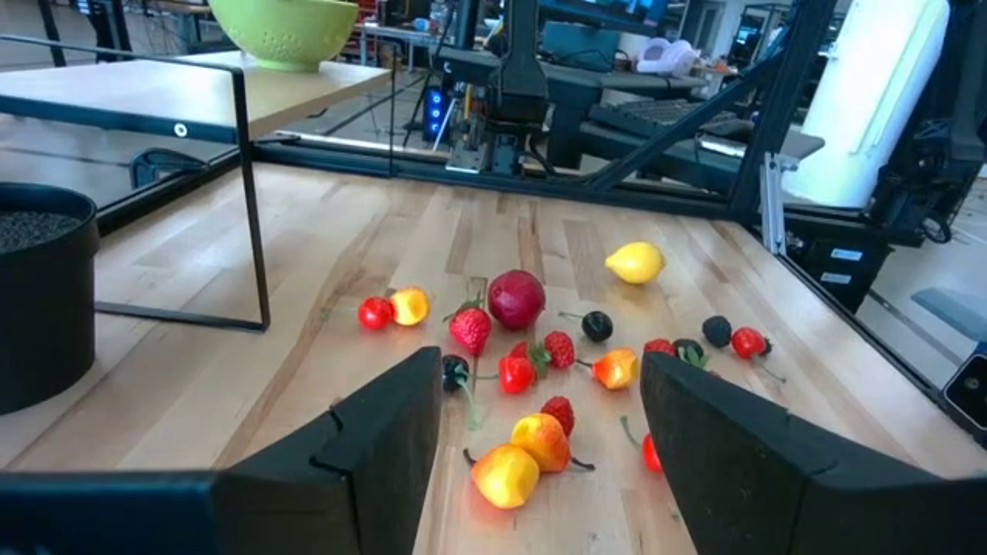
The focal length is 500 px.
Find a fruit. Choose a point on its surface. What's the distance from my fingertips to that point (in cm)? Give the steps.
Where the fingertips would meet: pixel (544, 369), depth: about 11.0 cm
Fruit: pixel (517, 296), depth: about 40.4 cm
Ahead = object depth - fingertip depth = 40.4 - 11.0 = 29.4 cm
Right of the fingertips: about 0.6 cm
Down from the fingertips: about -0.8 cm
Straight-line distance = sqrt(ahead^2 + right^2 + down^2) = sqrt(29.4^2 + 0.6^2 + (-0.8)^2) = 29.4 cm
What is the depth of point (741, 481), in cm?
7.1
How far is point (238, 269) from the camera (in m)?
0.445
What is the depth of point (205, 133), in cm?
31.6
